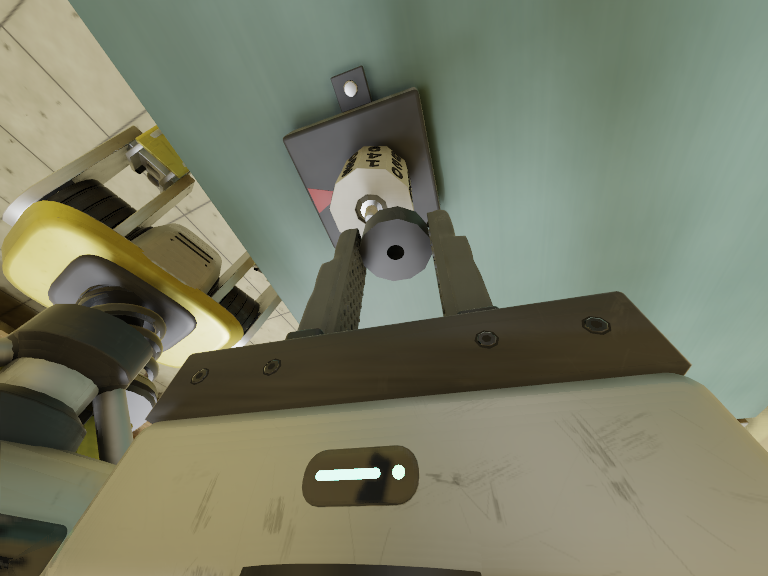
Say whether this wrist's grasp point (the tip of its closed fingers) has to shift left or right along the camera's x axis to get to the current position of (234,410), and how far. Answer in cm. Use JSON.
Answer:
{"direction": "left", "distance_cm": 3.9}

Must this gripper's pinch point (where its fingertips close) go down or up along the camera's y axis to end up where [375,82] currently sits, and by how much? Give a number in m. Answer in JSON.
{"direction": "up", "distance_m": 0.120}

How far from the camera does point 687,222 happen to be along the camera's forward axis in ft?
0.85

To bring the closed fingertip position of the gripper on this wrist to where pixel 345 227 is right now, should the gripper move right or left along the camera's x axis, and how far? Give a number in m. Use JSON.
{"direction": "left", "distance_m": 0.032}

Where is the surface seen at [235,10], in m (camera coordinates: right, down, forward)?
(-0.095, -0.178, 0.179)

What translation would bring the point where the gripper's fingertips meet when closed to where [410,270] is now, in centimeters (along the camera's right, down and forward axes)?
(0.7, 1.9, -0.6)

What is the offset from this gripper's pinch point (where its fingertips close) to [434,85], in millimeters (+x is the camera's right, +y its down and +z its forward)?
(30, -118, 50)

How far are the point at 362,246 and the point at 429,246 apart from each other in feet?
0.11

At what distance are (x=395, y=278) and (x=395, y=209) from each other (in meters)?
0.04

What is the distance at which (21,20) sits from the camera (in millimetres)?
820

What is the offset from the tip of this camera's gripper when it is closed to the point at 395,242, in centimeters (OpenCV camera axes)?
(-0.1, 0.6, -1.6)

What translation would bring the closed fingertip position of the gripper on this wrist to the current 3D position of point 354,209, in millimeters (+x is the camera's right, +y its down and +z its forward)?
(-25, -23, 29)

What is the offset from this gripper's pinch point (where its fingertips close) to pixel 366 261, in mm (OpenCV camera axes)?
(-15, 14, -9)

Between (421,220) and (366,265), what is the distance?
0.04 m

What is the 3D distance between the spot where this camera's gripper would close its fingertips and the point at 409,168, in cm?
9.1

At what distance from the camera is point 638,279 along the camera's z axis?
302 mm

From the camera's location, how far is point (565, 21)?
0.18m

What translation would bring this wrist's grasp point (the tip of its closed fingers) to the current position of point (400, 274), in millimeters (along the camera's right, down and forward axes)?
(2, 21, -4)

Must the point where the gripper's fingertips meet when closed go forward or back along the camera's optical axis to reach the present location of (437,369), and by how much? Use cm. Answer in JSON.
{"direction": "back", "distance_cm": 9.4}

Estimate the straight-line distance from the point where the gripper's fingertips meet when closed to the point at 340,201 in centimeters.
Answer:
5.1
